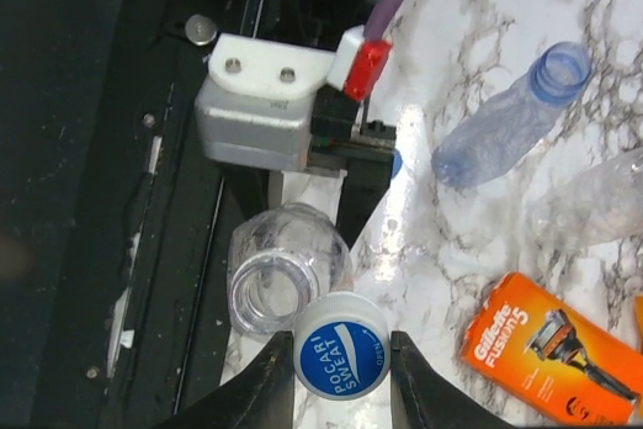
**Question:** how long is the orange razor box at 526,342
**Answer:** 18.1cm.

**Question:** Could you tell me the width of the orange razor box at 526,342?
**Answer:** roughly 10.1cm

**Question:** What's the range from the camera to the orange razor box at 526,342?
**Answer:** About 46.6cm from the camera.

